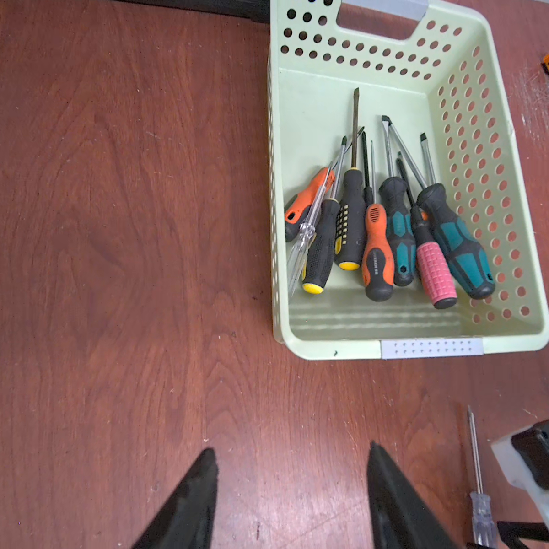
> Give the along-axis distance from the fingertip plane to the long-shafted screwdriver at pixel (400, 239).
8.4 inches
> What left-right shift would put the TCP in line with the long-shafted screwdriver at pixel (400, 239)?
3.9 inches right
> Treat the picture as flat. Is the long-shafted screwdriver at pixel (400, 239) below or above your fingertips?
above
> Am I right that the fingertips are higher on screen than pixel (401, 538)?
yes
